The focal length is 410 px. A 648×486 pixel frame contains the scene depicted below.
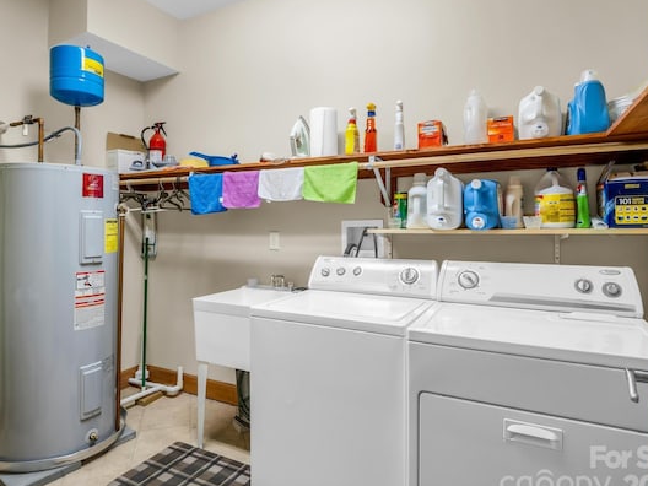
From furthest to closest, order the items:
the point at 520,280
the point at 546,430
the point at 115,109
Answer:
the point at 115,109
the point at 520,280
the point at 546,430

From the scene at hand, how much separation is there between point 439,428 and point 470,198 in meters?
0.99

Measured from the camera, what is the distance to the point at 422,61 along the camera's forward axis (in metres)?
2.21

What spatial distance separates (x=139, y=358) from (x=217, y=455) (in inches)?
52.0

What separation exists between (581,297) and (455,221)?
0.57 m

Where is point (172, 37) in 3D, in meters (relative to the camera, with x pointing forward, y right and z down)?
(2.99, -1.14, -1.54)

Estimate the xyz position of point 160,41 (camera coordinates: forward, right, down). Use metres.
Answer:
(2.88, -1.18, -1.46)

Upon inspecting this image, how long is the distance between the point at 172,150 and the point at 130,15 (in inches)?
36.9

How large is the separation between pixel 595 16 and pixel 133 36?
269cm

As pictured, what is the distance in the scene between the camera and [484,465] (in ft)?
4.30

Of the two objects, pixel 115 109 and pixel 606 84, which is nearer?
pixel 606 84

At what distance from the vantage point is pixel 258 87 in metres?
2.72

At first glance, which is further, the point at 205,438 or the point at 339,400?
the point at 205,438

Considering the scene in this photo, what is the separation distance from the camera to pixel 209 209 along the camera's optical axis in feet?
7.85

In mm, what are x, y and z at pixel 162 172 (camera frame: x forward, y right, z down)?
(2569, -1021, -450)

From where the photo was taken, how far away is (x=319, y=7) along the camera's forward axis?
98.1 inches

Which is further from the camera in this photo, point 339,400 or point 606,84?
point 606,84

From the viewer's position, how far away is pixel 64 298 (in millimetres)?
2061

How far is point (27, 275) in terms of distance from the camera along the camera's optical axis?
2.00 metres

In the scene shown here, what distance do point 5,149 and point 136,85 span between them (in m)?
1.12

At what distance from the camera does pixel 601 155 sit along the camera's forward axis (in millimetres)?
1706

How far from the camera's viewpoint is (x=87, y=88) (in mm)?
2236

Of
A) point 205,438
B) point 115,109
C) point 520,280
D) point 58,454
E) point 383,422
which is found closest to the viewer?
point 383,422
